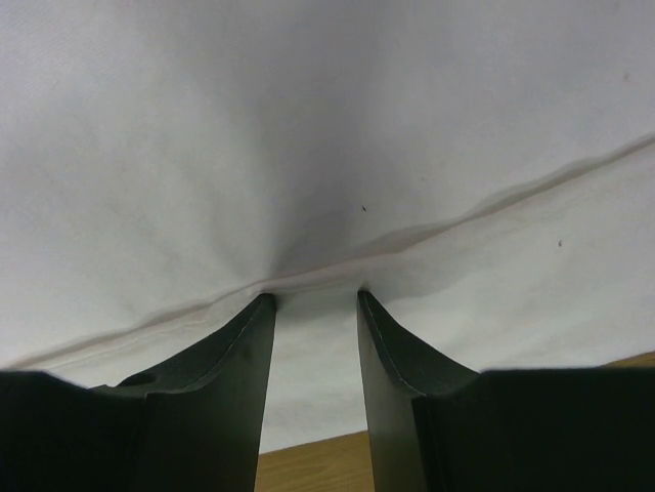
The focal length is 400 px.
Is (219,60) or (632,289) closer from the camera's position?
(219,60)

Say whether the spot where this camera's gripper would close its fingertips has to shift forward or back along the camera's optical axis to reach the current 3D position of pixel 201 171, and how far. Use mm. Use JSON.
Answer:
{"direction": "back", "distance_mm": 30}

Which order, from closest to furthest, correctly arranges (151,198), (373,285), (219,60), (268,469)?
(219,60), (151,198), (373,285), (268,469)

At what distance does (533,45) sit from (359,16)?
43 millimetres

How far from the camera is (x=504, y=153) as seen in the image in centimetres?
12.2

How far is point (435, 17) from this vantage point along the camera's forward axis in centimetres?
9.9

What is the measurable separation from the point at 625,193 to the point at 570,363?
0.319ft

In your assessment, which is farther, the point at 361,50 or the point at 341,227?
the point at 341,227

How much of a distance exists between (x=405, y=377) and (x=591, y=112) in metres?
0.097

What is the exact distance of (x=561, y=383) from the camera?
0.033 meters

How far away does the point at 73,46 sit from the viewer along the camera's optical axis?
0.314 ft

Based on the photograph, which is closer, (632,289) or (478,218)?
(478,218)

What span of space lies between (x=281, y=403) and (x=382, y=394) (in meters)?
0.125

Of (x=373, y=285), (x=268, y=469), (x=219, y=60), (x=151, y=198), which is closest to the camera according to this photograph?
(x=219, y=60)

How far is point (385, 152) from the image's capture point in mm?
121

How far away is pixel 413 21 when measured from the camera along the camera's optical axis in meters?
0.099

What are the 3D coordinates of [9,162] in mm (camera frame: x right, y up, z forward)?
(-89, 24, 110)

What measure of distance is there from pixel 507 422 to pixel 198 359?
0.070 metres

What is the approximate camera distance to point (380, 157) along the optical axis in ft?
0.399

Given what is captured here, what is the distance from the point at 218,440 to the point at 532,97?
0.385 ft

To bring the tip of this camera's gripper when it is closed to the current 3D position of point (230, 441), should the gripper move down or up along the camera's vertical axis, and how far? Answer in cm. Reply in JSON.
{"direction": "down", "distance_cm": 2.2}

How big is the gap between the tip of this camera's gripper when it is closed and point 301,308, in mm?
8

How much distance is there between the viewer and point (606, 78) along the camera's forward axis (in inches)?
4.07

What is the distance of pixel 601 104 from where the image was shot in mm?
112

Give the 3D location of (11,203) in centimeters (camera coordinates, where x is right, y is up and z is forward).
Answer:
(-9.5, 1.3, 11.8)

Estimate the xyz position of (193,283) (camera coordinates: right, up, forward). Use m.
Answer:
(-0.049, -0.013, 0.145)

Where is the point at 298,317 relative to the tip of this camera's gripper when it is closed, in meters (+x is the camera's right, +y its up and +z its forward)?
(-0.006, -0.007, 0.008)
